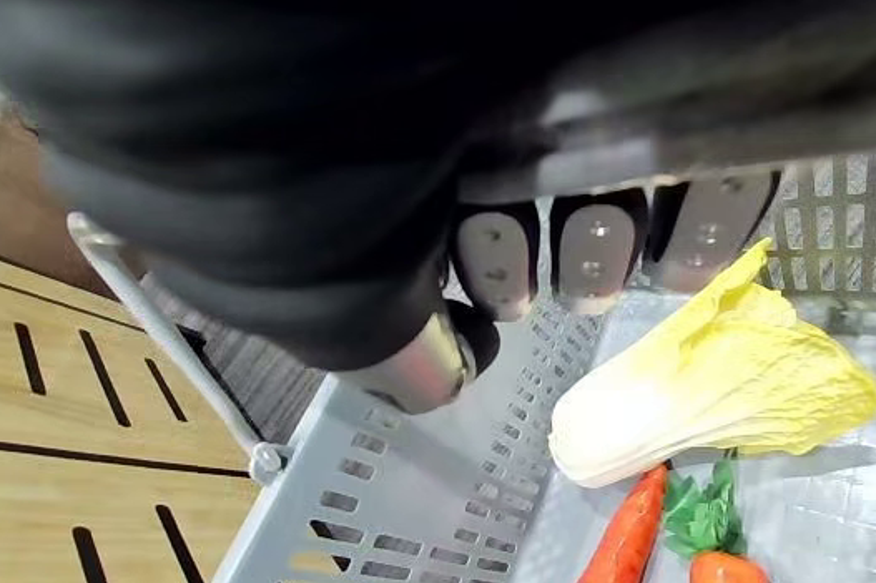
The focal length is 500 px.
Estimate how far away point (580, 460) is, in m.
0.300
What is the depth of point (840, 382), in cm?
23.8
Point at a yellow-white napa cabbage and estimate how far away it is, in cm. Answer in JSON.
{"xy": [717, 387], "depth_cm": 26.2}
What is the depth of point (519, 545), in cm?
33.9
